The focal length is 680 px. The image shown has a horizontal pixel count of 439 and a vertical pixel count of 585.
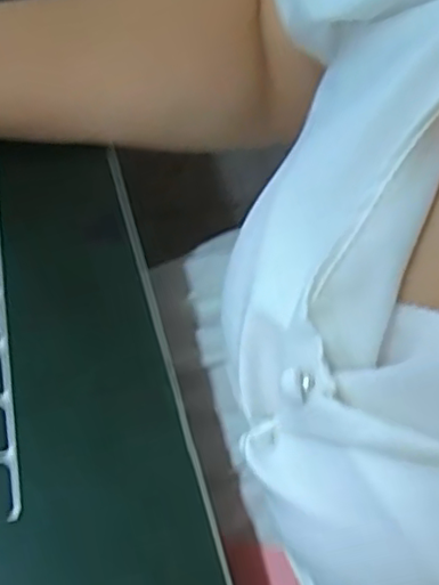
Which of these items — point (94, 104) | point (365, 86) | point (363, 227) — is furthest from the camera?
point (94, 104)

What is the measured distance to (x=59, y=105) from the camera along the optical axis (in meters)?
0.341

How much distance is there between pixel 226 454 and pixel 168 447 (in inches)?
3.42

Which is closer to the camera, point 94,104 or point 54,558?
point 54,558

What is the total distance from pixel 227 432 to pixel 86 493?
115mm

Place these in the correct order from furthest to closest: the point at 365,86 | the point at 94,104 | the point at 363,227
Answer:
1. the point at 94,104
2. the point at 365,86
3. the point at 363,227

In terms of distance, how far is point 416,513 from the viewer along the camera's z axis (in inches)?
6.83

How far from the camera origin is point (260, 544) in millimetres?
327

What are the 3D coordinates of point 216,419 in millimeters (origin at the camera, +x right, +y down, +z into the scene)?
(-2, 70, 369)

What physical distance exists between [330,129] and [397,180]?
49mm

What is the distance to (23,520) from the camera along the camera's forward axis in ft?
0.813

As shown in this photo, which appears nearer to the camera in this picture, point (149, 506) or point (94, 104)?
point (149, 506)

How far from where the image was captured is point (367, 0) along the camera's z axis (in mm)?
238

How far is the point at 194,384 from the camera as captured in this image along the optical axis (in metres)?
0.384

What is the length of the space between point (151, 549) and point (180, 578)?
0.016 meters

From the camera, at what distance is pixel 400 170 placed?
20.9 centimetres

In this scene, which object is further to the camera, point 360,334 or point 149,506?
point 149,506

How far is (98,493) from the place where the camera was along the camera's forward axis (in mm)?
261

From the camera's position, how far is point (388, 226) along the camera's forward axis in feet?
0.690

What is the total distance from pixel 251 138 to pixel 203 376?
135mm

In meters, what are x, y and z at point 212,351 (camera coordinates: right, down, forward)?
(-0.004, 0.034, 0.387)

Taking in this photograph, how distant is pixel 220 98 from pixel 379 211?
7.67 inches

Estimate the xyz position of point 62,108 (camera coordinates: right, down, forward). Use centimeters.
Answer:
(-7.7, -8.7, 34.3)
